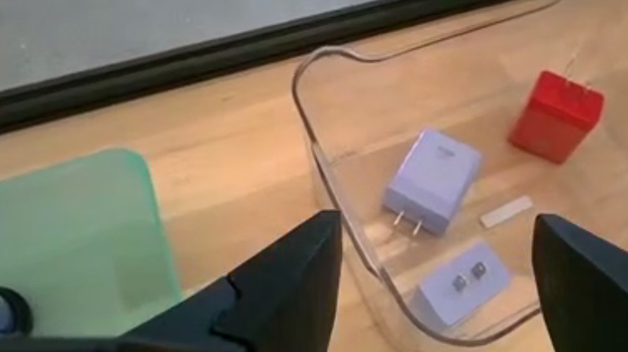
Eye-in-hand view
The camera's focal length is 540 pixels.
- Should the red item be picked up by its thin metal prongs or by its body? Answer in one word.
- Body
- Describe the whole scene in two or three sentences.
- A clear plastic bin on a light wooden surface holds a few small plug-in adapters and a small pale strip. A translucent green container sits to the left, and a dark edge with a grey area beyond it runs along the top. Dark gripper fingers reach in from the bottom of the view.
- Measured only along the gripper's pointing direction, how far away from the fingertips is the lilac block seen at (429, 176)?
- 8.5 in
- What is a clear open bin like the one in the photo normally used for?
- It is normally used for storing and sorting small items.
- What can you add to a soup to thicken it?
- Cornstarch mixed with cold water
